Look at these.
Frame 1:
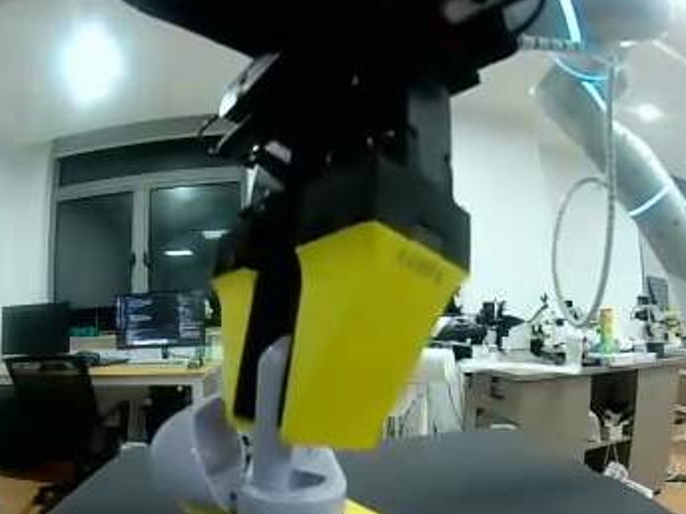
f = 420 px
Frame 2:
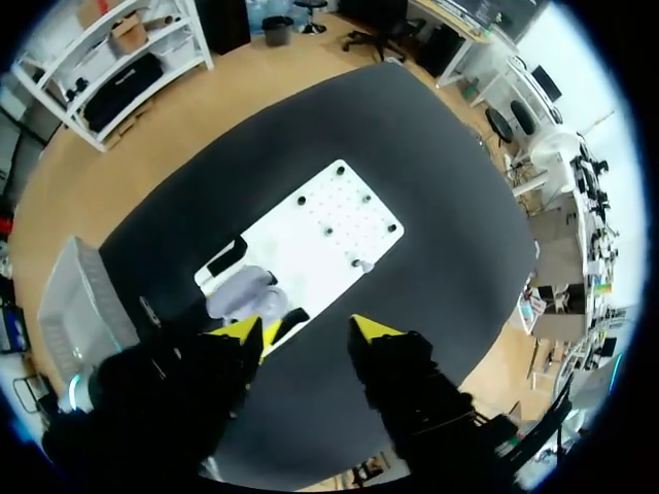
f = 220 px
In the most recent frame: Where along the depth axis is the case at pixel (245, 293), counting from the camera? ~0.13 m
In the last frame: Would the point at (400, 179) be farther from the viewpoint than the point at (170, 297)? Yes
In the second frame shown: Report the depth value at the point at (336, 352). ~0.29 m
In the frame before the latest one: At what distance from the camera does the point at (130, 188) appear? ~2.93 m
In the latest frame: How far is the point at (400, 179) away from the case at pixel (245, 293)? ~0.32 m
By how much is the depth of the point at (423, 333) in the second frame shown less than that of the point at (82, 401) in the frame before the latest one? 1.15 m
